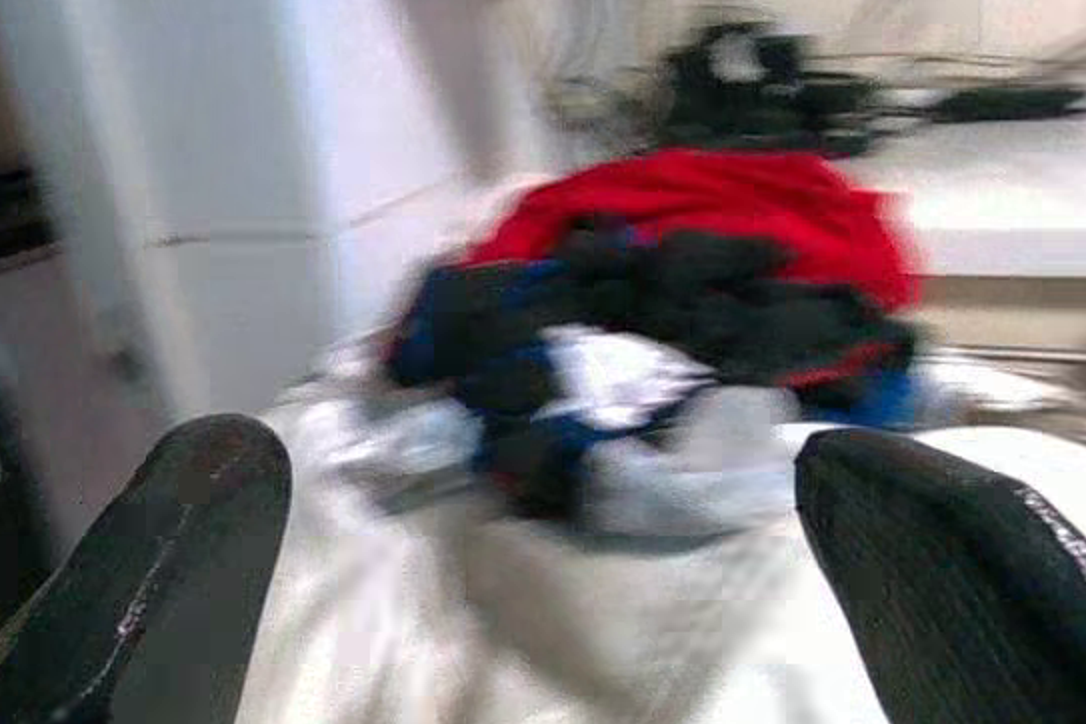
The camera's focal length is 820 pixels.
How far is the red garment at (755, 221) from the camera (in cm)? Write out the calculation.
Physical size ≈ 17.4 cm
Edge pixels: (524, 196), (896, 237)
Apparent size = √((896 − 524)² + (237 − 196)²) = 374 px
Distance from the camera = focal length × physical size ÷ apparent size = 820 × 17.4 ÷ 374 = 38.1 cm
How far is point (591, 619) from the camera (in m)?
0.210
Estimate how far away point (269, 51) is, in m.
0.402
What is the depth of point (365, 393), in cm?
31.1
